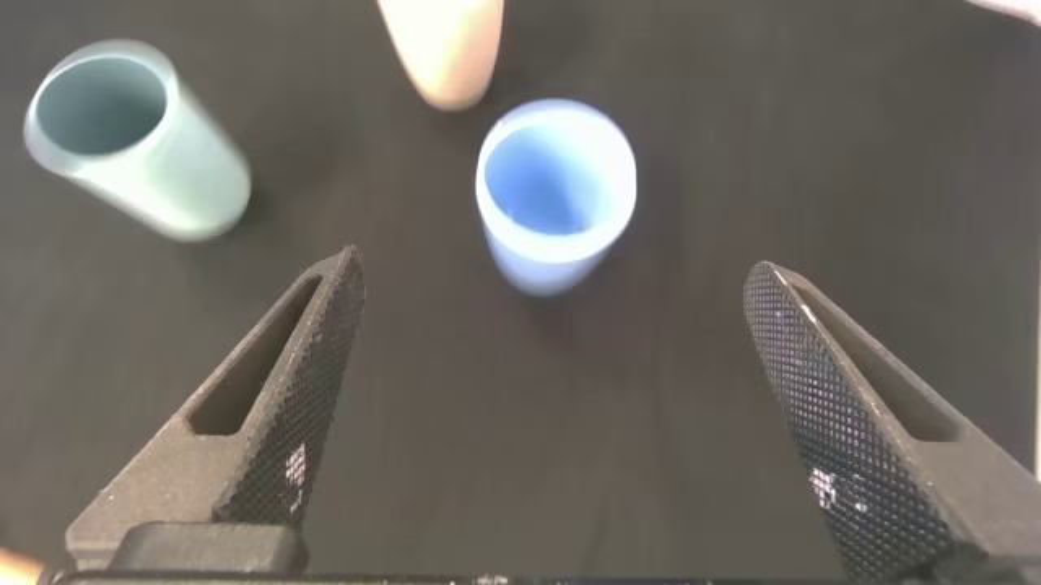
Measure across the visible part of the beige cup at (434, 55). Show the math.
Physical size ~ 6.5 cm
Edge pixels: (397, 55), (496, 55)
Size in pixels = 496 - 397 = 99 px
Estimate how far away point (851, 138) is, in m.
0.386
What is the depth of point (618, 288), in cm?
35.1
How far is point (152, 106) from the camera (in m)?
0.318
